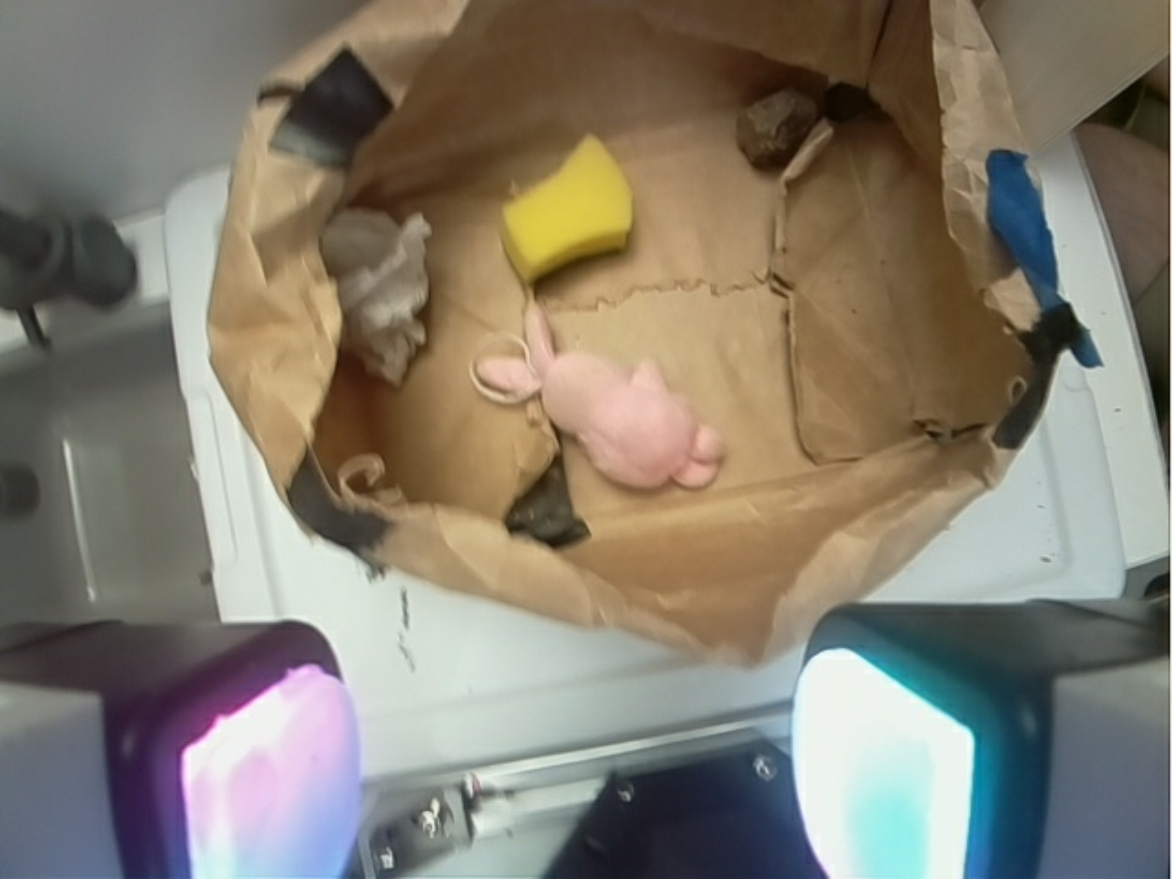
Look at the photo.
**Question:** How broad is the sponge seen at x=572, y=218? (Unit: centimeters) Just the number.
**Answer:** 3.6

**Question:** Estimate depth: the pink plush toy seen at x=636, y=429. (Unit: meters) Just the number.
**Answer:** 0.227

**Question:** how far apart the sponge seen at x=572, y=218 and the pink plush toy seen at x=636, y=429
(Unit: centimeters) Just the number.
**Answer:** 8.7

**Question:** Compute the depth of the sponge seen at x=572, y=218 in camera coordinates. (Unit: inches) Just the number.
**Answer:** 9.3

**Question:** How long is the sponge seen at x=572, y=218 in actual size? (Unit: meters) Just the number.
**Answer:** 0.057

